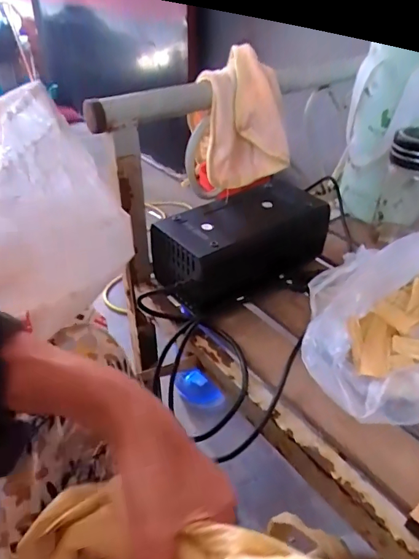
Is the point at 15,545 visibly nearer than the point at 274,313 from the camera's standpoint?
Yes

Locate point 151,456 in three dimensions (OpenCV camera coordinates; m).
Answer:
(-0.032, 0.096, 0.236)

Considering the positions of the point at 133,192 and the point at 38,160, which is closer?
the point at 38,160

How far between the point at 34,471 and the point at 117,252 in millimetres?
180

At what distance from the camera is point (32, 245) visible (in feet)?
1.235

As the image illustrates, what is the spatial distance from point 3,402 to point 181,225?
0.312 meters

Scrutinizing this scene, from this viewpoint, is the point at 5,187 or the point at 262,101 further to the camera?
the point at 262,101

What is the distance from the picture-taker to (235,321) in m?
0.509

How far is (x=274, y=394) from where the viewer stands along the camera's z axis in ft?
1.357

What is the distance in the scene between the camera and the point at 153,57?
1.400m

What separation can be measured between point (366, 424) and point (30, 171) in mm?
356

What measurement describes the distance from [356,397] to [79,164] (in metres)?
0.317

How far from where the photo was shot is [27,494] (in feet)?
0.964

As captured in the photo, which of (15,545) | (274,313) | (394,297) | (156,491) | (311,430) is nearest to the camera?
(156,491)

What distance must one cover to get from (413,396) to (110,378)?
0.947 feet

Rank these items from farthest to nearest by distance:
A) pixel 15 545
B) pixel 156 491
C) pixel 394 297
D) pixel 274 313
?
pixel 274 313, pixel 394 297, pixel 15 545, pixel 156 491

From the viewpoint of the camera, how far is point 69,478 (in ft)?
1.021

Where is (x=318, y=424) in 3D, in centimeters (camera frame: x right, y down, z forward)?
(10.0, 13.3, 39.8)

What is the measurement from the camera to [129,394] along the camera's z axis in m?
0.243

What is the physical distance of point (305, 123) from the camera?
0.627 meters

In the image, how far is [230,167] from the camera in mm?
527

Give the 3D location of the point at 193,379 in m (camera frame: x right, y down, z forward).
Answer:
(-0.032, 0.205, 0.893)

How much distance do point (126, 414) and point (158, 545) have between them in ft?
0.221
